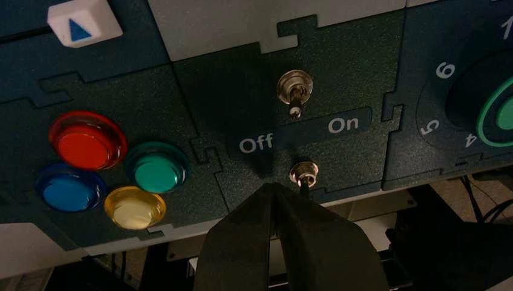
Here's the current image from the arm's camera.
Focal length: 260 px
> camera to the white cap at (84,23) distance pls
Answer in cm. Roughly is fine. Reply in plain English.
The distance between the lens and the white cap at (84,23) is 9 cm.
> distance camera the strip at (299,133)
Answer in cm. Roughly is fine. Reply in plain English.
Relative to the camera, the strip at (299,133) sits at a depth of 14 cm.
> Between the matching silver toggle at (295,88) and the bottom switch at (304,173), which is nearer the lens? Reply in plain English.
Of the two, the bottom switch at (304,173) and the matching silver toggle at (295,88), the one nearest the camera is the matching silver toggle.
